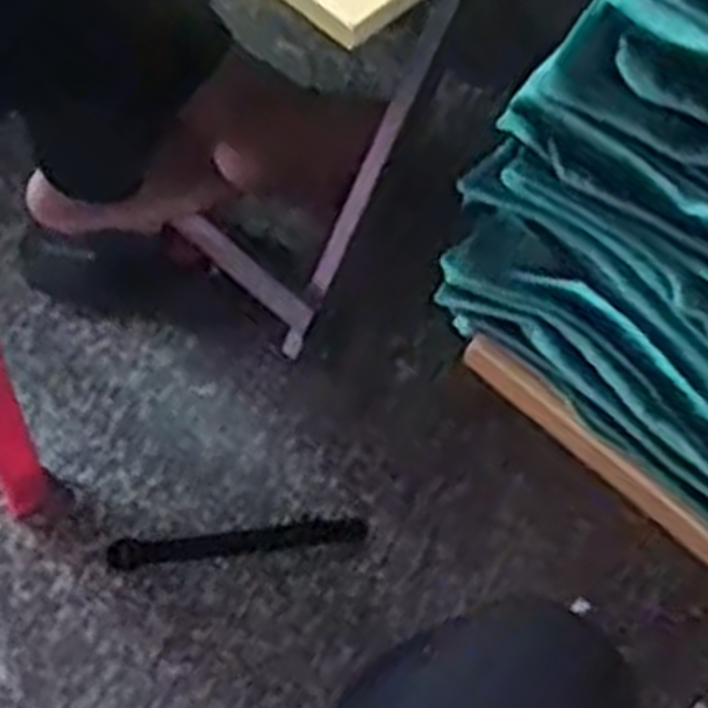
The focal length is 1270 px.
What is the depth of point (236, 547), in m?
1.00
